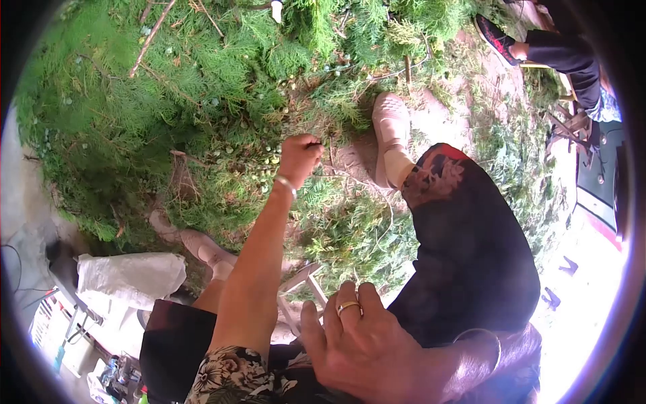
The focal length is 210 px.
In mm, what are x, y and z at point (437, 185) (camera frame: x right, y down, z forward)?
(197, -13, 290)

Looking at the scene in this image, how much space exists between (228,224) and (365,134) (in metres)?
0.418

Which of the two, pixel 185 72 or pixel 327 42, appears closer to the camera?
pixel 185 72

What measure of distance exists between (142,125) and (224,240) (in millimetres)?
378

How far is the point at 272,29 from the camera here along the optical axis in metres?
0.292

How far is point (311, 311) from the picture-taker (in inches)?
7.10

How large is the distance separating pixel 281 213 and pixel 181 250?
47.1 cm

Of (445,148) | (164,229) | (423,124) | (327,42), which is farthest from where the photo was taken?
(164,229)

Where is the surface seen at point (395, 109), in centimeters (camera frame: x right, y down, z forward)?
(18.3, -18.9, 41.3)

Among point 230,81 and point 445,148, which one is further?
point 230,81

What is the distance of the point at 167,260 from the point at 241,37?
68.3 cm

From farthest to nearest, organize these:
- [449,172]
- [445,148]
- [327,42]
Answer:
[327,42]
[445,148]
[449,172]

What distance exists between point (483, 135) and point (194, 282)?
109.2cm

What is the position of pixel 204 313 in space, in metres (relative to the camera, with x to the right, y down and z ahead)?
(-0.211, 0.228, 0.307)

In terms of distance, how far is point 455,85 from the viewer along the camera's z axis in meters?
0.428

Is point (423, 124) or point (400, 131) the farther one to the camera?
point (423, 124)

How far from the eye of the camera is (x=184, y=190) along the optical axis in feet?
1.598

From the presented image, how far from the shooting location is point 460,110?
1.484 ft

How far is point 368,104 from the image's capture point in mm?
446

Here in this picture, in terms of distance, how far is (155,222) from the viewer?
0.517 m

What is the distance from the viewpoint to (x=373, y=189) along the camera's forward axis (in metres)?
0.509

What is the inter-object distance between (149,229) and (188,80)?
1.683 feet

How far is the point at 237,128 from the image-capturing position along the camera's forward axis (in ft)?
1.392
